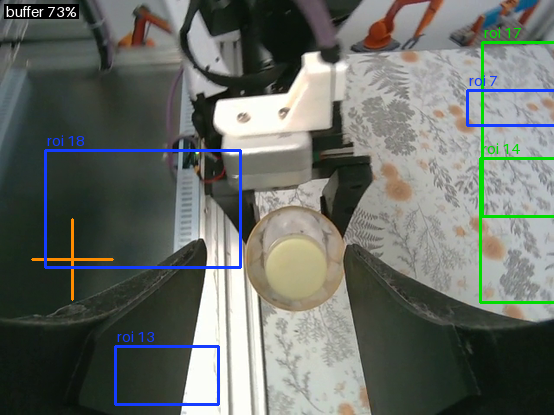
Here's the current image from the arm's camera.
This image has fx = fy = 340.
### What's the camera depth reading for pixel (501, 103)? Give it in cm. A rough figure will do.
approximately 70 cm

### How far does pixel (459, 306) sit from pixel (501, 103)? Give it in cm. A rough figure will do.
approximately 79 cm

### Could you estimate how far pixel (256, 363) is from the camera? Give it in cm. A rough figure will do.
approximately 47 cm

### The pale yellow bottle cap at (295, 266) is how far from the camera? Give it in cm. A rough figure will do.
approximately 16 cm

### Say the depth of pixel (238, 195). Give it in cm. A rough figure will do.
approximately 22 cm

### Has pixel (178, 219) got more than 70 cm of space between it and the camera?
no

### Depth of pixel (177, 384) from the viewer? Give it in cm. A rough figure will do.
approximately 11 cm

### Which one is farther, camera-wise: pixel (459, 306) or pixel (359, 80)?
pixel (359, 80)

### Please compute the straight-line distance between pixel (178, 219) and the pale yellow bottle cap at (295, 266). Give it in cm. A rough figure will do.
approximately 44 cm

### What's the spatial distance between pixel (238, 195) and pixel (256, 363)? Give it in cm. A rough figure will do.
approximately 33 cm

